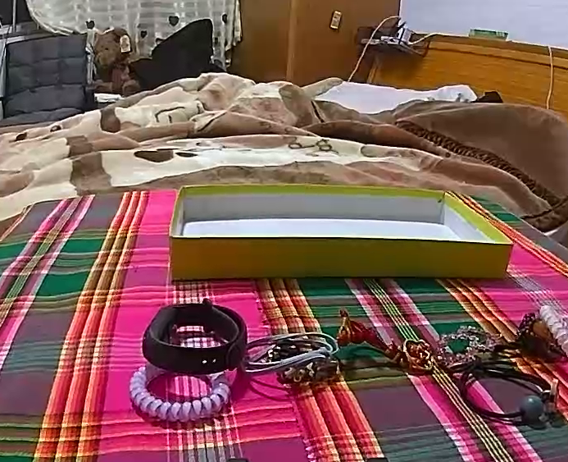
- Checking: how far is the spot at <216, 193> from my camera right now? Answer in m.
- Roughly 0.509 m.
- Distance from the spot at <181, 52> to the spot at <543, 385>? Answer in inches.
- Close to 106.7 in.
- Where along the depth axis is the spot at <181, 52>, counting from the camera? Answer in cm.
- The camera is 263.4 cm from the spot at <181, 52>.
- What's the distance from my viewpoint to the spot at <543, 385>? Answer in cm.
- Close to 25.4 cm.
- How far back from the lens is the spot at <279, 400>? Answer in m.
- Close to 0.244 m.
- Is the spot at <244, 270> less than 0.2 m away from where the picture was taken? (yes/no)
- no
